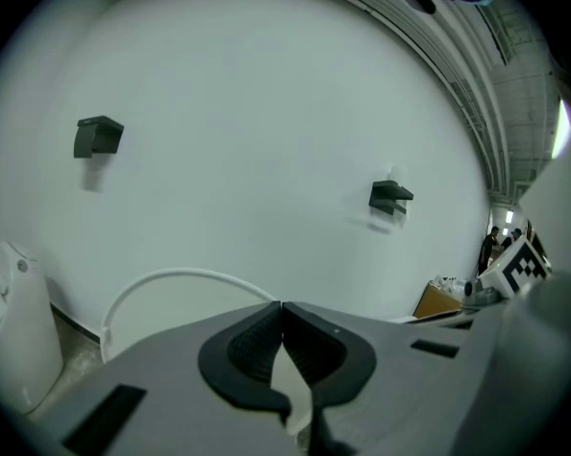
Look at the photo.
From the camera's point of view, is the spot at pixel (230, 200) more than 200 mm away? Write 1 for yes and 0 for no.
1

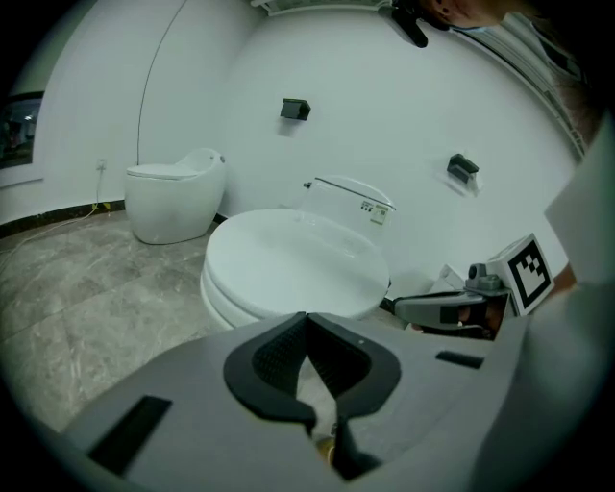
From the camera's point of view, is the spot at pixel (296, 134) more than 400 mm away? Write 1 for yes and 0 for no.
1

